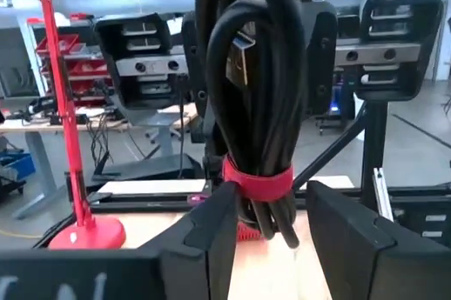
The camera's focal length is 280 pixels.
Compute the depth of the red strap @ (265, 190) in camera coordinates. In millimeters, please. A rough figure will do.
104 mm.
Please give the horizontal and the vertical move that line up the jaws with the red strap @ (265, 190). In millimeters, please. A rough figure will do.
4 mm left, then 5 mm up.
